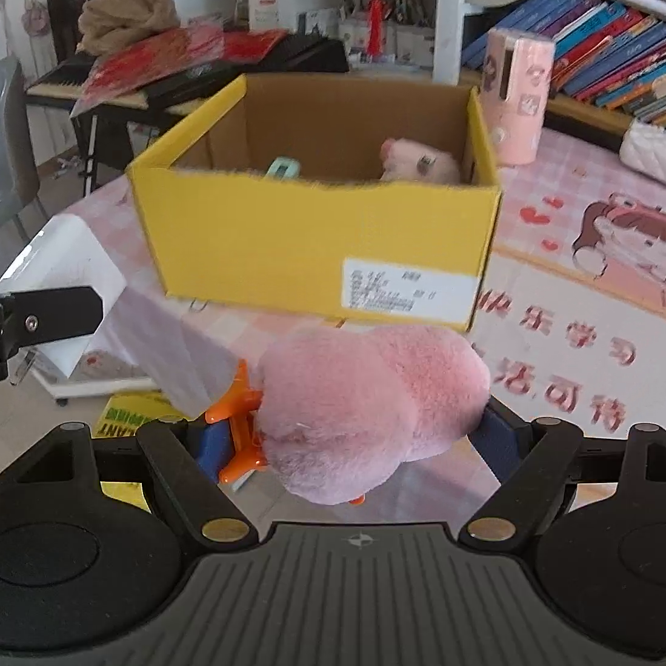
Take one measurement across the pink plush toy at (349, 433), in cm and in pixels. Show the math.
Actual span ≈ 4.3 cm
Endpoints: (345, 330), (352, 501)
Span in the image = √((352 − 345)² + (501 − 330)²) = 171 px
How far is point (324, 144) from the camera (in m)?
0.46
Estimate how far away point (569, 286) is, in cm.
36.3
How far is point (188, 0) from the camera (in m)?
1.01
